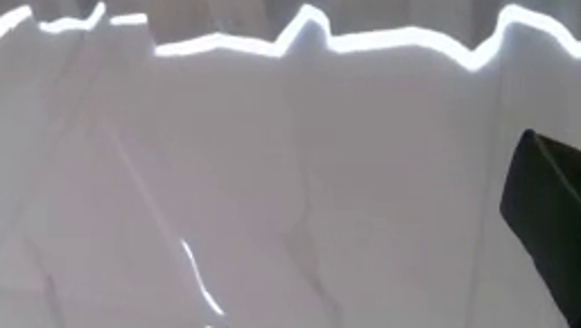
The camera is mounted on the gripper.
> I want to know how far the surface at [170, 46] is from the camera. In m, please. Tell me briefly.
The estimated depth of the surface at [170, 46] from the camera is 1.455 metres.
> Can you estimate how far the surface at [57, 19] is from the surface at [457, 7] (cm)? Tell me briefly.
distance from the surface at [457, 7] to the surface at [57, 19] is roughly 82.8 centimetres
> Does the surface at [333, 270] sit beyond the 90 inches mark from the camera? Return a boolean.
false
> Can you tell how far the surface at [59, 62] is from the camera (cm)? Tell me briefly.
Looking through the camera, the surface at [59, 62] is about 148.8 centimetres away.
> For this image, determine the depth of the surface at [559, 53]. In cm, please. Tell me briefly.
The camera sees the surface at [559, 53] at a depth of 127.4 centimetres.
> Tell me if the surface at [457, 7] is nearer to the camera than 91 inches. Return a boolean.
true
